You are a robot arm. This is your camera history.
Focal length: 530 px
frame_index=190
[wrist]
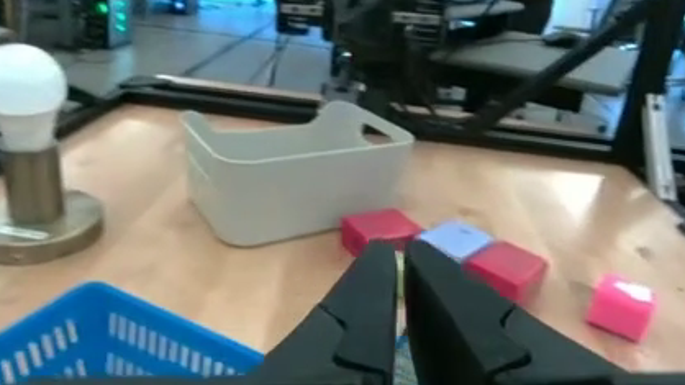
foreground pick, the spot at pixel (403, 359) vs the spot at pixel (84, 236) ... the spot at pixel (403, 359)
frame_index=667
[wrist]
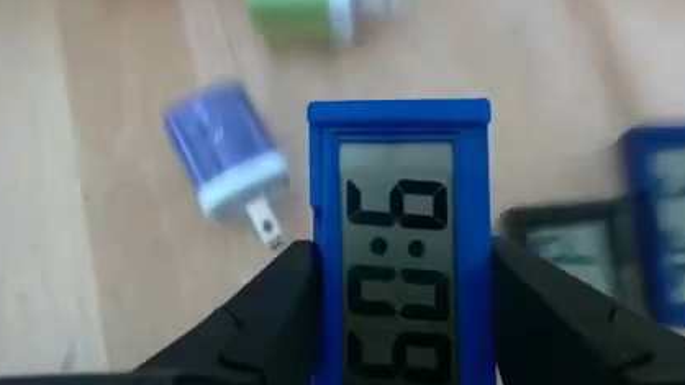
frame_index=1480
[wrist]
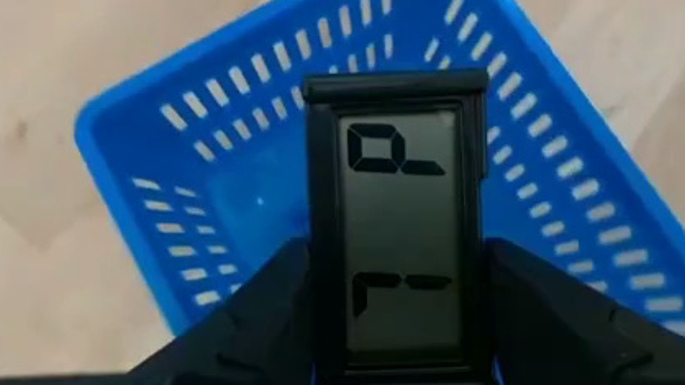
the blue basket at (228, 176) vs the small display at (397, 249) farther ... the blue basket
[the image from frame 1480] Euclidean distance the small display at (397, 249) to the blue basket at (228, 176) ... 12 cm
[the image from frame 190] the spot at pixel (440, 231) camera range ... 50 cm
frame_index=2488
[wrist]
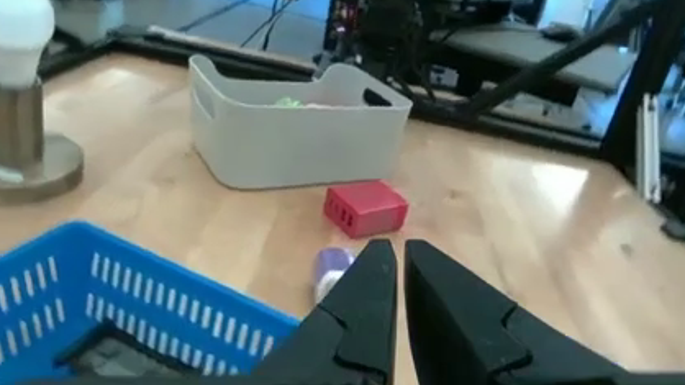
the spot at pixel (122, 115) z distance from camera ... 61 cm
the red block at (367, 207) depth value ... 47 cm
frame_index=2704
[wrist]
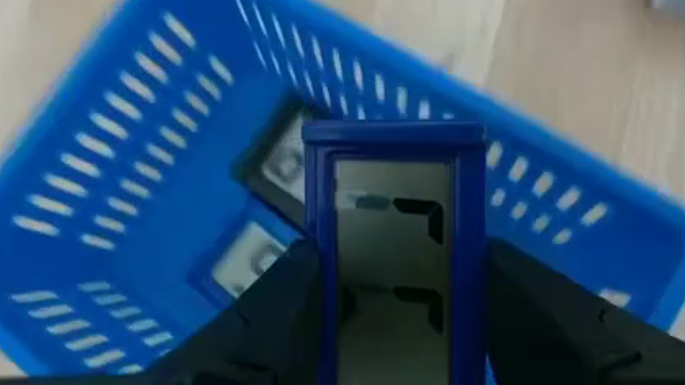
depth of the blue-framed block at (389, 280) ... 10 cm
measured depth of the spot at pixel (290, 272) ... 9 cm
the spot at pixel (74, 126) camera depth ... 16 cm
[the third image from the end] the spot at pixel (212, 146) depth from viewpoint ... 19 cm
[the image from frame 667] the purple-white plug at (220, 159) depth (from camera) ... 19 cm
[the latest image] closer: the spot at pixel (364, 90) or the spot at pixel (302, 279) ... the spot at pixel (302, 279)
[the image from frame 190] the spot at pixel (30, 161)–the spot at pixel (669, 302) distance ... 57 cm
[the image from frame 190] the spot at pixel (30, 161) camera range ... 43 cm
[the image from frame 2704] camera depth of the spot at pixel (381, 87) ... 16 cm
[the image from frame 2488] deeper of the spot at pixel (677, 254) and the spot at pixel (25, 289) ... the spot at pixel (677, 254)
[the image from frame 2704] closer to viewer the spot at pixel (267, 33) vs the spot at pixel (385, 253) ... the spot at pixel (385, 253)
